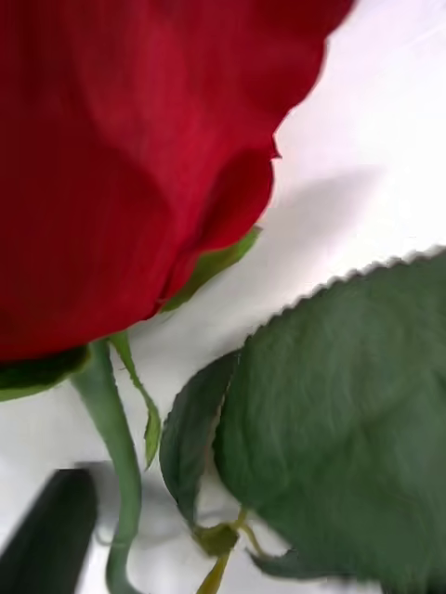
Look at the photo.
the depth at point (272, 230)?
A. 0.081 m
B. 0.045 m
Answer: A
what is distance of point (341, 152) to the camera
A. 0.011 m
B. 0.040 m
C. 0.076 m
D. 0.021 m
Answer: C
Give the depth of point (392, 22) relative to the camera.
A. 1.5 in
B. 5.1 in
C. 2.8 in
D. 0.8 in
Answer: C
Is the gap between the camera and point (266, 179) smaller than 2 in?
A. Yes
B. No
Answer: B
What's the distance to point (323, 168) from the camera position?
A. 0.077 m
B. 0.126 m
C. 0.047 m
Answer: A
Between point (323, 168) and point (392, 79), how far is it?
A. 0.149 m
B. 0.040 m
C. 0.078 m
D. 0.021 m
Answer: D
